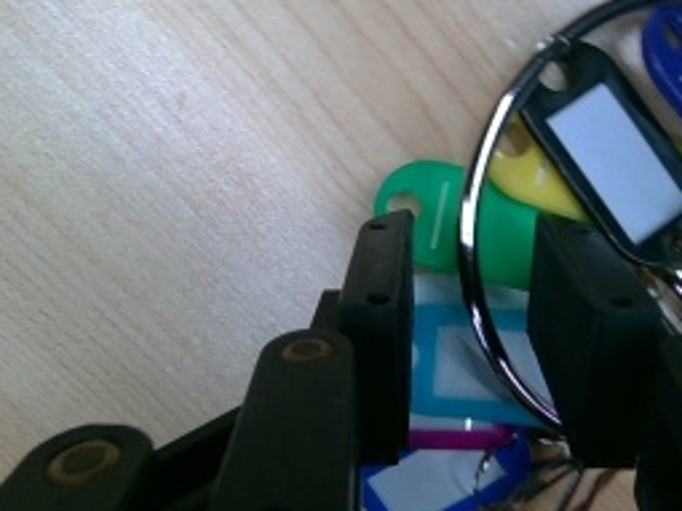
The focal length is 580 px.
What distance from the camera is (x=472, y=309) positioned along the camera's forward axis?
98mm

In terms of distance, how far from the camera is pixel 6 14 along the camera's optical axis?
11.9 centimetres

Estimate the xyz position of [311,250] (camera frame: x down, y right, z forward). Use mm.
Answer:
(-1, -5, 121)

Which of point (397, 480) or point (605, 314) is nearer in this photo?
point (605, 314)

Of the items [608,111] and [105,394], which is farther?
[105,394]

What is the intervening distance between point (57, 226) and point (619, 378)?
4.37 inches

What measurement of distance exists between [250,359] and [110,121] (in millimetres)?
56

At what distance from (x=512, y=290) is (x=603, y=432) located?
1.55 inches

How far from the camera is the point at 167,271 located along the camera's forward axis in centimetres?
12.7

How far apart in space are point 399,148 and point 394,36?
0.84 inches

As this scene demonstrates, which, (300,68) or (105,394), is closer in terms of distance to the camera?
(300,68)

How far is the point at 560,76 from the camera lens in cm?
10.5

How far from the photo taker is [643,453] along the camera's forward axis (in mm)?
70

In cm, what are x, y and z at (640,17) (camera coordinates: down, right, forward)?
(-4.5, 5.7, 10.2)

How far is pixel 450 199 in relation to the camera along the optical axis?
109mm

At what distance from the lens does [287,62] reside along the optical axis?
0.113 metres

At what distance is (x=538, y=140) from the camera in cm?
10.4
